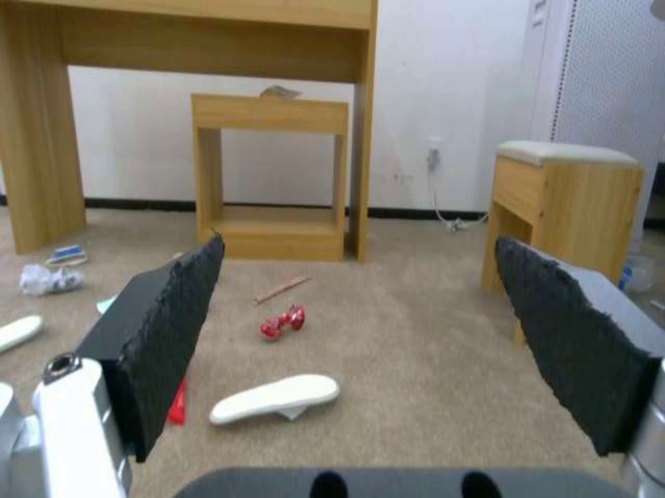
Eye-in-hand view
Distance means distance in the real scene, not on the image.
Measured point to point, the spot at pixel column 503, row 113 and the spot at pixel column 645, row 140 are 0.67 metres apart.
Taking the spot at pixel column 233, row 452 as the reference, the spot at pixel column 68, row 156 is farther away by 0.90 metres.
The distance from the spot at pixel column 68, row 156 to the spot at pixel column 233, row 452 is 1.48 metres.
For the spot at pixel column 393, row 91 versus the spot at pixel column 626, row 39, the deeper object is the spot at pixel column 393, row 91.
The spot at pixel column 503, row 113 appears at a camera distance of 1.93 metres.
